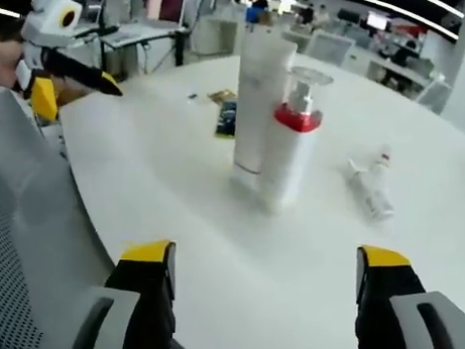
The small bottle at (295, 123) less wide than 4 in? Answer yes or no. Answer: yes
